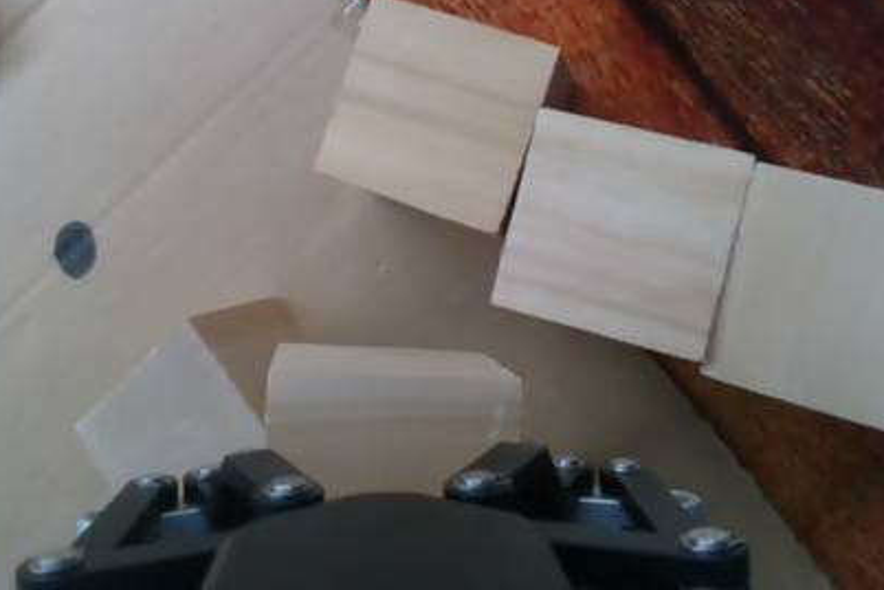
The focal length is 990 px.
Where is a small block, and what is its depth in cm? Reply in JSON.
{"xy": [616, 256], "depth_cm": 27.7}
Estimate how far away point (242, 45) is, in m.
0.380
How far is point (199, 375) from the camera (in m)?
0.317
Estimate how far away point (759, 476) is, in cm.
32.3
